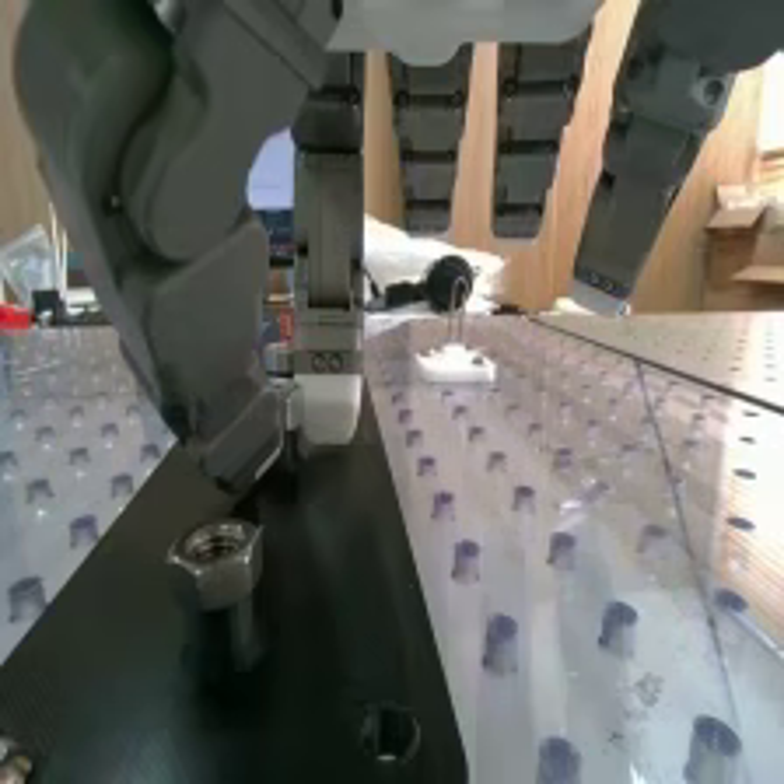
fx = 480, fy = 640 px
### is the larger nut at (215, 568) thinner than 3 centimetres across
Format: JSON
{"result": true}

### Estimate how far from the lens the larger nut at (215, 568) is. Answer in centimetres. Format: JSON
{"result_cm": 7.0}

